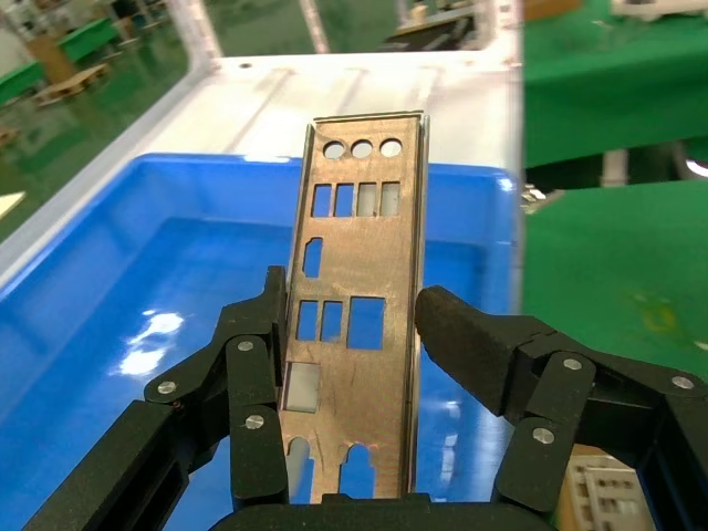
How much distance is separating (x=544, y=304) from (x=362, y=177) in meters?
0.574

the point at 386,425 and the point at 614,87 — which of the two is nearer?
the point at 386,425

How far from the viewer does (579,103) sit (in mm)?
1216

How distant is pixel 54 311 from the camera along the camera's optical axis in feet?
1.291

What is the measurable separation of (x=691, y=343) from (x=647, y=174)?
3.117 feet

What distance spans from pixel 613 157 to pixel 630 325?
93.4 centimetres

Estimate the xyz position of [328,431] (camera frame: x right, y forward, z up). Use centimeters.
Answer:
(-0.9, 15.5, -5.4)

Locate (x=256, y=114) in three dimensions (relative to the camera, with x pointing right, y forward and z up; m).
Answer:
(-0.134, 0.648, 0.205)

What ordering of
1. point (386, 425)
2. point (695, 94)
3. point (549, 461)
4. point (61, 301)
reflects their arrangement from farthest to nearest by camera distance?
point (695, 94) > point (61, 301) > point (386, 425) > point (549, 461)

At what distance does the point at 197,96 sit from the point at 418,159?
2.050ft

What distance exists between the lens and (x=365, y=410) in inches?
6.16

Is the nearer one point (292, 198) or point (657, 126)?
point (292, 198)

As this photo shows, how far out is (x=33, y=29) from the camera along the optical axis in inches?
135.85

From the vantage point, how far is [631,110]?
1206 millimetres

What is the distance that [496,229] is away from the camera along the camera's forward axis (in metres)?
0.335

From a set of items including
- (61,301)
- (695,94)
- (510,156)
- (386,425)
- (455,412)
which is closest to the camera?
(386,425)

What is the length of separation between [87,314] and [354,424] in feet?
1.173

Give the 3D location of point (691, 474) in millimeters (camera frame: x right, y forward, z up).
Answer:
(60, 90, -38)

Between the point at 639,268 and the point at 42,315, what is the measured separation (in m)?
0.730

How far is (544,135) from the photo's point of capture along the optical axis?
4.234 feet

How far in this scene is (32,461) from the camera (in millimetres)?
328

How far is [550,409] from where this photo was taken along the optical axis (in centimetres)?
9.8

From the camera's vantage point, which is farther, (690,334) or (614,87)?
(614,87)
